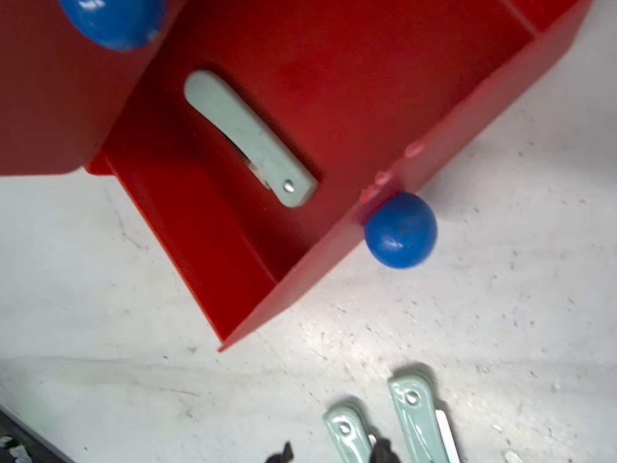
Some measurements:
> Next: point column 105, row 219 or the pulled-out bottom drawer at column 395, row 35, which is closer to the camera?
the pulled-out bottom drawer at column 395, row 35
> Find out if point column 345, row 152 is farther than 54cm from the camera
no
